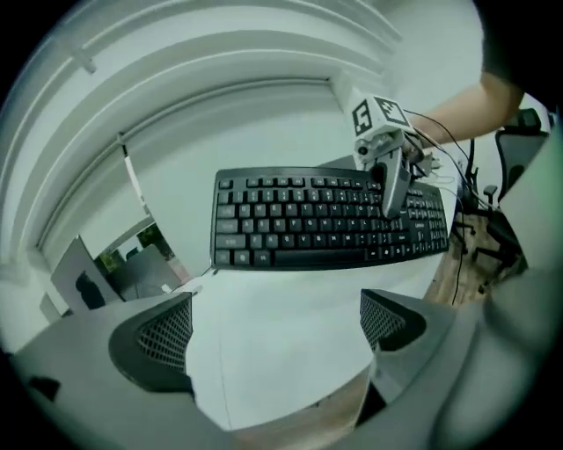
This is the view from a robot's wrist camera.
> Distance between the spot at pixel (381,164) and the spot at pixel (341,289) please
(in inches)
My estimate is 10.0 in.
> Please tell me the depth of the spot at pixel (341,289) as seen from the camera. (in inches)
About 10.2 in.
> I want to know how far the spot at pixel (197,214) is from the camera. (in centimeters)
Depth: 73.1 cm.
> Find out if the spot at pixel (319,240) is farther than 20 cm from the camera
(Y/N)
N
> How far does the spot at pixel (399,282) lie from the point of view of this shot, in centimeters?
Estimated at 20.3 cm.
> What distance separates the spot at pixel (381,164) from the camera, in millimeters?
Approximately 164 mm.
